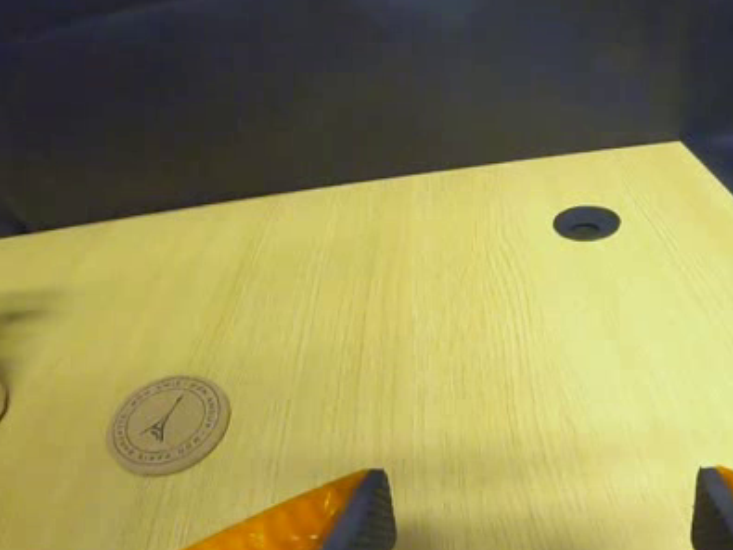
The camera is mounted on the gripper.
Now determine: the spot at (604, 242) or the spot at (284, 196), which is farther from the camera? The spot at (284, 196) lies farther out.
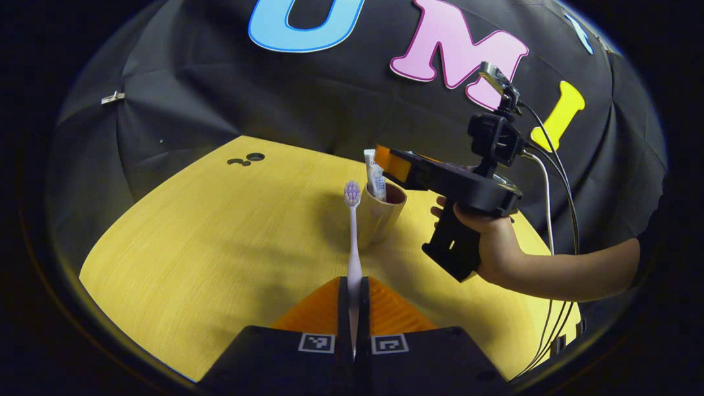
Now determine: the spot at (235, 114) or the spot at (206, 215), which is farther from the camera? The spot at (235, 114) lies farther out.
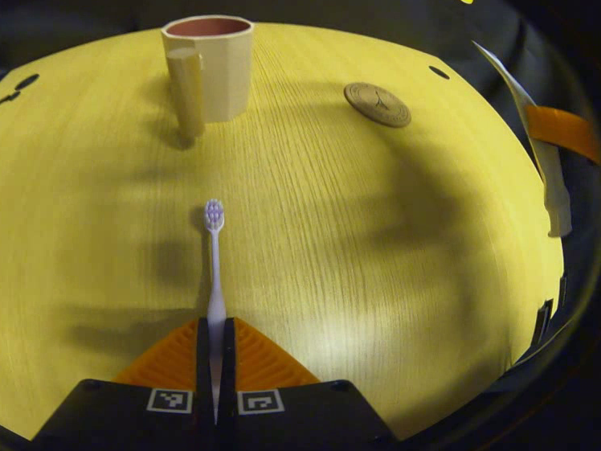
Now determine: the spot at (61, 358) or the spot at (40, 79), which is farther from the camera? The spot at (40, 79) lies farther out.
